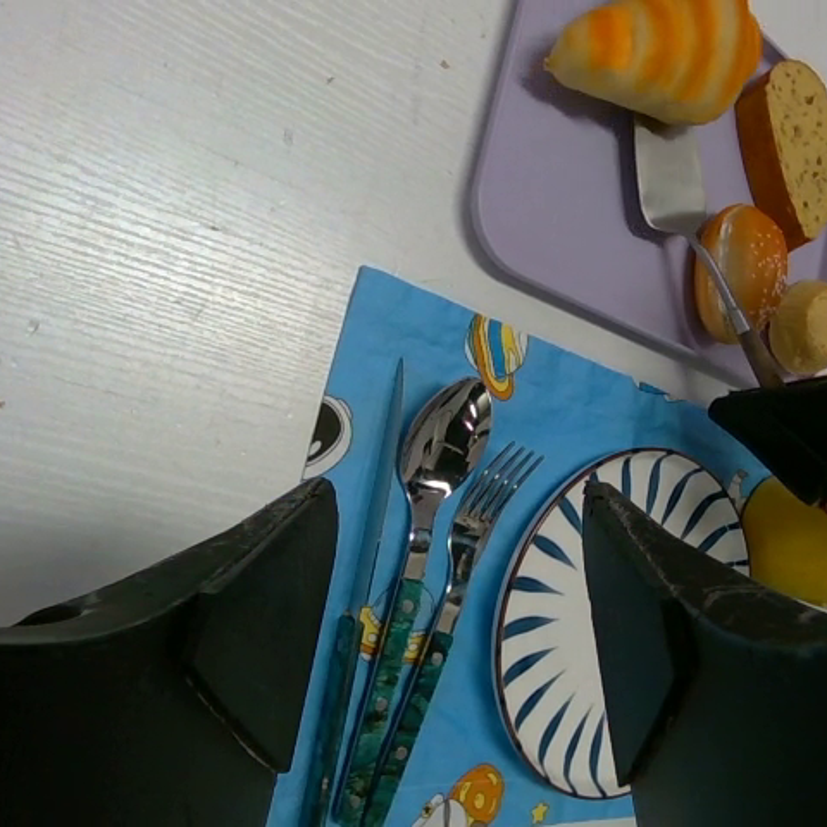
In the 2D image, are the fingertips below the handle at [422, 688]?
no
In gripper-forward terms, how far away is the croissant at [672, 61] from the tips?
27.5 cm
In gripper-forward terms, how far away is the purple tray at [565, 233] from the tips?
22.8 cm
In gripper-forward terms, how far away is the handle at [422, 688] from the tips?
2.3 cm
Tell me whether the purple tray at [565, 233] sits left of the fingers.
no
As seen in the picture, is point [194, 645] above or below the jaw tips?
below
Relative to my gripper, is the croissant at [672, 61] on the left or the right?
right
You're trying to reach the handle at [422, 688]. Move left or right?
left
